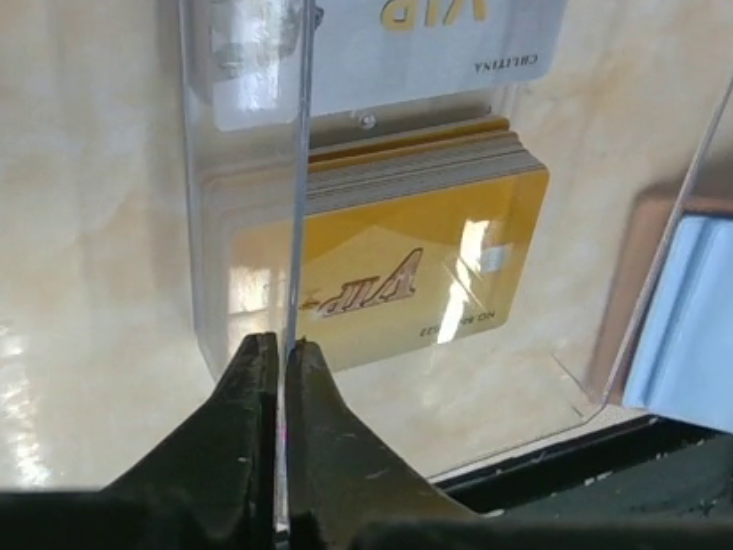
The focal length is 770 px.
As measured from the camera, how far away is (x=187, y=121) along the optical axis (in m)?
0.172

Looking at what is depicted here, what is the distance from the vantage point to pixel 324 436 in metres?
0.094

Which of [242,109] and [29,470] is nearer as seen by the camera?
[242,109]

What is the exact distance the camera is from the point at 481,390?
30.1cm

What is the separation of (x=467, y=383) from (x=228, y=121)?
0.534ft

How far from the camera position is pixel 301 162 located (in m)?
0.177

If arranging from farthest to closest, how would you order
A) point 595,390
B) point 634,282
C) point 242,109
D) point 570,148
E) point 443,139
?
point 595,390
point 634,282
point 570,148
point 443,139
point 242,109

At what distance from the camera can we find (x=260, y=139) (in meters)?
0.171

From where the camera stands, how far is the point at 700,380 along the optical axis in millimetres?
306

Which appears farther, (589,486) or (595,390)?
(589,486)

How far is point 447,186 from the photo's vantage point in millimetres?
190

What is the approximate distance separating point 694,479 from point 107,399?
0.361 m

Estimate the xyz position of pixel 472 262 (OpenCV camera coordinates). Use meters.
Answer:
(0.027, -0.003, 0.210)

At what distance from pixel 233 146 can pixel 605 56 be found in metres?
0.116

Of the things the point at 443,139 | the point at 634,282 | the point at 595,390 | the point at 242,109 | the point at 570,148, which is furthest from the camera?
the point at 595,390

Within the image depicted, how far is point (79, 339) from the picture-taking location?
0.196m

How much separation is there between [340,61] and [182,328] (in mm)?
88

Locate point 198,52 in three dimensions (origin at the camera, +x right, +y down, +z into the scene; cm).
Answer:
(-3.5, -4.6, 15.6)

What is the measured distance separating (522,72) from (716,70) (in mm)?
91

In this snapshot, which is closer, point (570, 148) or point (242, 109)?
point (242, 109)

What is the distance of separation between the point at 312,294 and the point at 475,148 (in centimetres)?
5.6

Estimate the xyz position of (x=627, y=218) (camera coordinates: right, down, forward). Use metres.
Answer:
(0.089, -0.020, 0.277)

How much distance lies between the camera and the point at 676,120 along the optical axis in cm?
25.7
